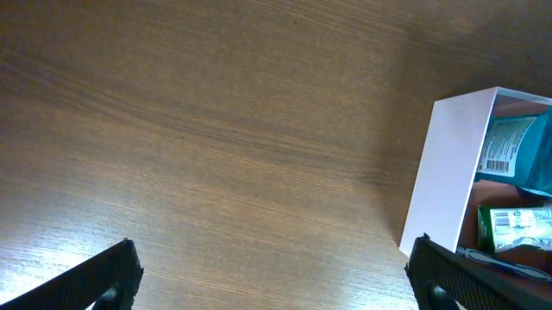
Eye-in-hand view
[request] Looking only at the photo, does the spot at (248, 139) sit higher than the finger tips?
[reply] yes
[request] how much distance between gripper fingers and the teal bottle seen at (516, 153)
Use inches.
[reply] roughly 10.5 in
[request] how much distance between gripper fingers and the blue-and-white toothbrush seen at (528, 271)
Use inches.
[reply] roughly 16.3 in
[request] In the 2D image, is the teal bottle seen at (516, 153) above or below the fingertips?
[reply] above
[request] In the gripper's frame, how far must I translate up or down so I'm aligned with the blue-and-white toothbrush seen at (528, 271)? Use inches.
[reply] down: 8.2 in
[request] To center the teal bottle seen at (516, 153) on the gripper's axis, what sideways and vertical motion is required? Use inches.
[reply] right: 8.5 in / down: 1.4 in
